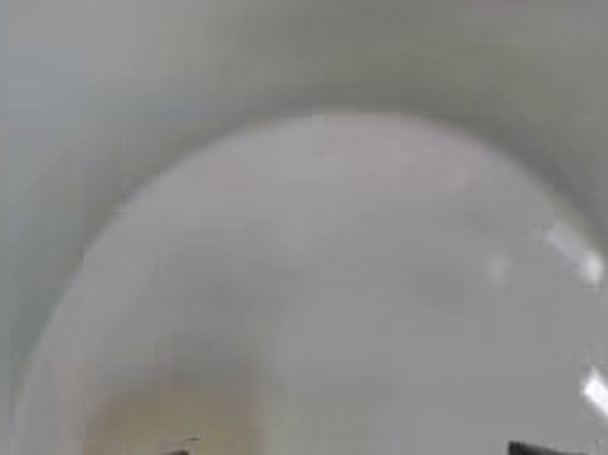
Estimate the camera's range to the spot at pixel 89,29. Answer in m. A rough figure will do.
0.37 metres
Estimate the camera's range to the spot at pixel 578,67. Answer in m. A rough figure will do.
0.43 metres
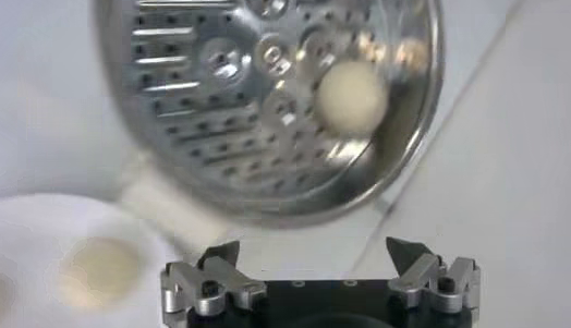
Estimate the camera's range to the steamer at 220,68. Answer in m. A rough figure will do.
0.33 metres
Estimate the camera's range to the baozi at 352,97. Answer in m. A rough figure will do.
0.35 metres
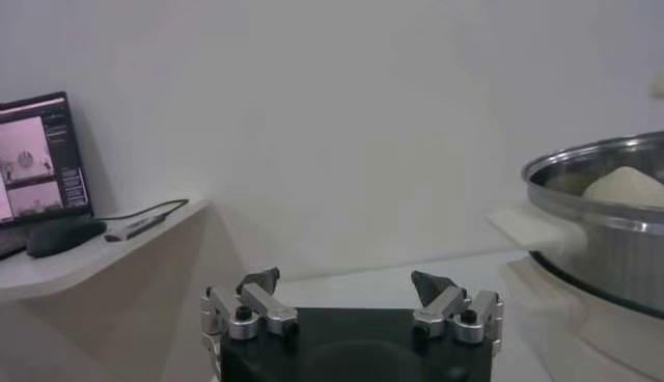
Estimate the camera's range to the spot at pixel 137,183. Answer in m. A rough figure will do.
0.70 metres
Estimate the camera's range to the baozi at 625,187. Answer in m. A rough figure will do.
0.34 metres
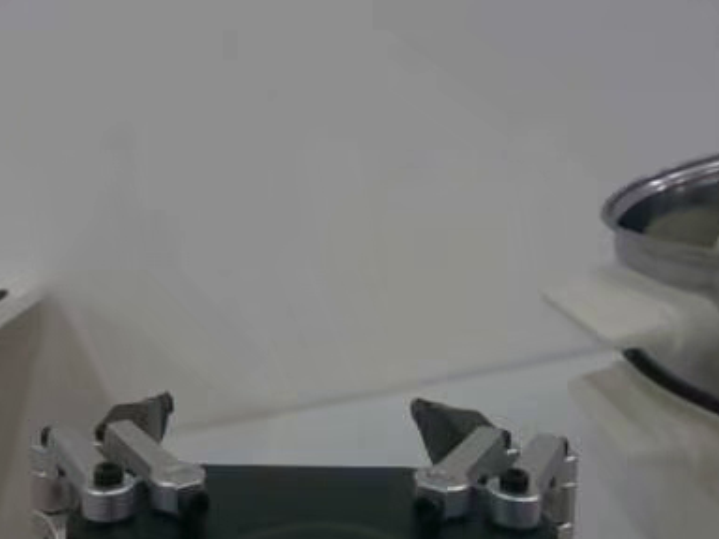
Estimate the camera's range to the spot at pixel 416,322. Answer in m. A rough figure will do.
0.67 metres
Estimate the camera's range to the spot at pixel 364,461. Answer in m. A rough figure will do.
0.57 metres
